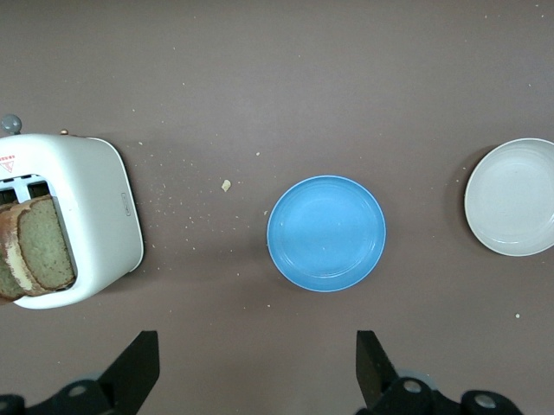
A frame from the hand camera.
[request] Tell me the coordinates of the white toaster in the camera's frame of reference, where the axes are x right, y down, z forward, in m.
[reply] (-0.256, -0.054, 0.427)
[request] Estimate the position of the tan bread slice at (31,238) with respect to the gripper's fingertips: three numbers x, y, z in m, camera axes x right, y down, z forward.
[reply] (-0.266, -0.032, 0.205)
